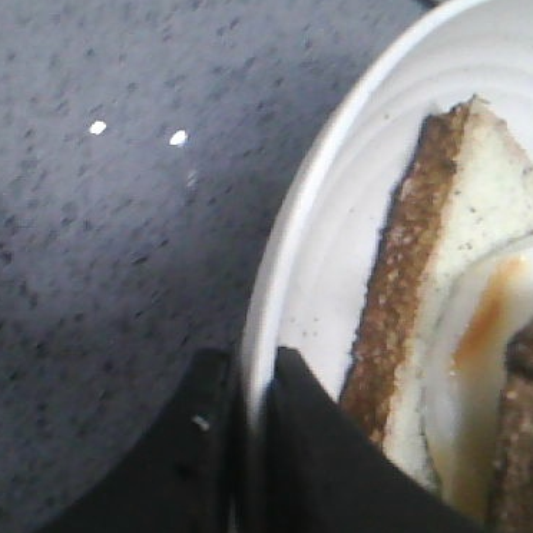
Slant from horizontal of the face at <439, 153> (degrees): 78°
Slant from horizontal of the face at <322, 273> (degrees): 15°
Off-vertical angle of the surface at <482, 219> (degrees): 85°
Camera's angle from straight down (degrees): 33°
